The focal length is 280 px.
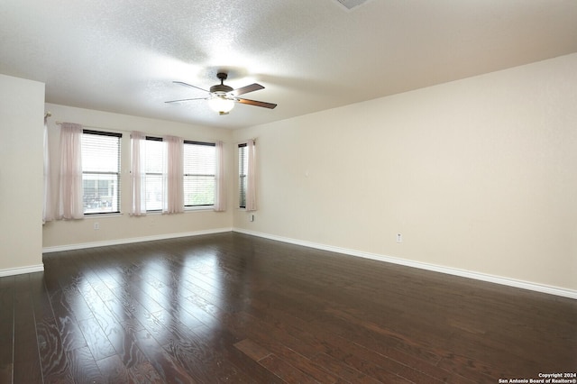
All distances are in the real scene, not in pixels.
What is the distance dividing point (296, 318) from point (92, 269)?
3.11 metres

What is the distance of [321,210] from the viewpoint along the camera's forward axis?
17.7 ft

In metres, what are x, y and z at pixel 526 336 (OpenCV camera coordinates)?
(1.89, 1.15, 2.24)

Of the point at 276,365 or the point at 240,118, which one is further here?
the point at 240,118

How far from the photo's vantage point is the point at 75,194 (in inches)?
197

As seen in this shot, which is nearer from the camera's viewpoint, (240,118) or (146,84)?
(146,84)

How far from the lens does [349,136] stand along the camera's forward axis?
4.95 meters

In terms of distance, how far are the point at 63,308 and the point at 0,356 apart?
30.2 inches

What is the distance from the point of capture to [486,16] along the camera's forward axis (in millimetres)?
2338

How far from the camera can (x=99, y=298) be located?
2.94m

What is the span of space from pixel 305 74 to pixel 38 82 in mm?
3630

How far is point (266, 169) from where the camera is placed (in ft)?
21.3

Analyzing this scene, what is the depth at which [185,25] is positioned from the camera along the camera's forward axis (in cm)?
249

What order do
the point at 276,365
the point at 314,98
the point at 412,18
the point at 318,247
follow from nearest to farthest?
the point at 276,365 → the point at 412,18 → the point at 314,98 → the point at 318,247

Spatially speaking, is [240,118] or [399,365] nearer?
[399,365]

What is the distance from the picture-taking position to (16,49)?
294 cm

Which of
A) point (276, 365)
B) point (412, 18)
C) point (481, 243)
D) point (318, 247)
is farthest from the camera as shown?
point (318, 247)

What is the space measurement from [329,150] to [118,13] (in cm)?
370

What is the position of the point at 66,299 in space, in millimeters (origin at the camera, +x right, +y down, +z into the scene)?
(-2292, 1111, 2916)

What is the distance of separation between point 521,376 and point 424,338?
59cm

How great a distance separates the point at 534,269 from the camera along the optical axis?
10.6 feet

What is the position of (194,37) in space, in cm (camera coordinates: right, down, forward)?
(-89, -147, 268)

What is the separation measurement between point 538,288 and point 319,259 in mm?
2720
